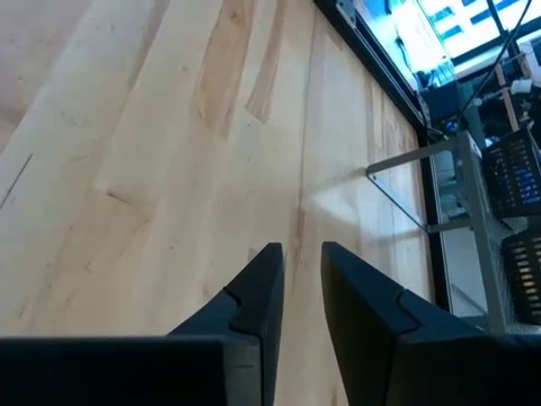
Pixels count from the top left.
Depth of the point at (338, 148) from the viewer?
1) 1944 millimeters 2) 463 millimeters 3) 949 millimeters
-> 2
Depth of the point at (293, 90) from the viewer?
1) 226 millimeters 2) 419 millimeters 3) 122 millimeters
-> 2
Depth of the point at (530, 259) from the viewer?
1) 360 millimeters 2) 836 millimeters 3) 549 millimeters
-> 1
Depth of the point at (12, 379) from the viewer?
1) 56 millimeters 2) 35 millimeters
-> 2
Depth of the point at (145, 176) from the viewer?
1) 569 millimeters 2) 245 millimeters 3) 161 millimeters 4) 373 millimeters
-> 2
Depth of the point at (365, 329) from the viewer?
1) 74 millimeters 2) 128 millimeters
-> 1
